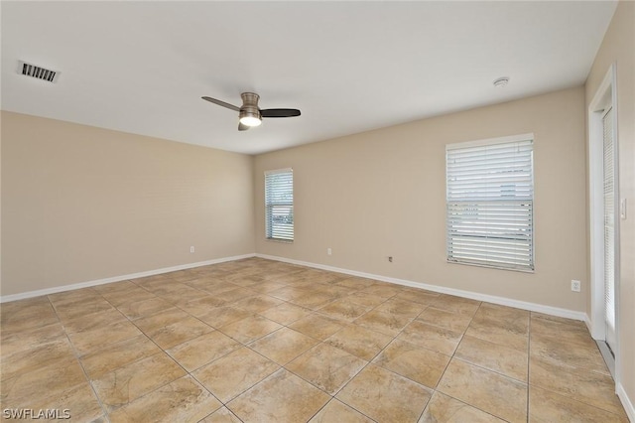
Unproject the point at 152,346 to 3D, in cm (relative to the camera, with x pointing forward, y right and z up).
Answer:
(245, -151, -123)

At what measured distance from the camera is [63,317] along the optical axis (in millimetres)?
3117

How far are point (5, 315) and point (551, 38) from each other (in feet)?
20.5

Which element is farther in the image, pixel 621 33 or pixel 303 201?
pixel 303 201

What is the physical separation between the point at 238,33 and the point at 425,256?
3.61 m

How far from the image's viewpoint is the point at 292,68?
8.47 ft

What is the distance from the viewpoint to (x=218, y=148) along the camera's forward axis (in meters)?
5.97

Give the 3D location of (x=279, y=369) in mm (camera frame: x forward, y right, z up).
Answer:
(2074, -296, -1226)

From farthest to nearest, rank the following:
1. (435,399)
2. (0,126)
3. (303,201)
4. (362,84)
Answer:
(303,201) > (0,126) > (362,84) > (435,399)

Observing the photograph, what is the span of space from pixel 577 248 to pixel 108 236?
21.7 ft

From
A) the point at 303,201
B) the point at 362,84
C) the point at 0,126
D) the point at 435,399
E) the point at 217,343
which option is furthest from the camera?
the point at 303,201

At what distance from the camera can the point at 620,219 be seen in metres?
1.75

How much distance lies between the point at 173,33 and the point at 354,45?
1.43 meters

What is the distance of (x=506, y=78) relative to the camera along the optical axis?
2762 millimetres

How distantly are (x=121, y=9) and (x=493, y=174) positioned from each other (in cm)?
404

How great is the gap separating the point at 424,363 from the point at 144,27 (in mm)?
3346

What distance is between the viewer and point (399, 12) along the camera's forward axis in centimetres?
186

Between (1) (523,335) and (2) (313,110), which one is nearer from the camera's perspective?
(1) (523,335)

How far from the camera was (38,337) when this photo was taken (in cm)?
264

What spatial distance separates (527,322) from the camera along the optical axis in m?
2.87

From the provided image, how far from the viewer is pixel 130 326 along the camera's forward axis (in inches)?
113

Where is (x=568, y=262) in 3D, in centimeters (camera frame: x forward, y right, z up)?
(301, 282, -57)
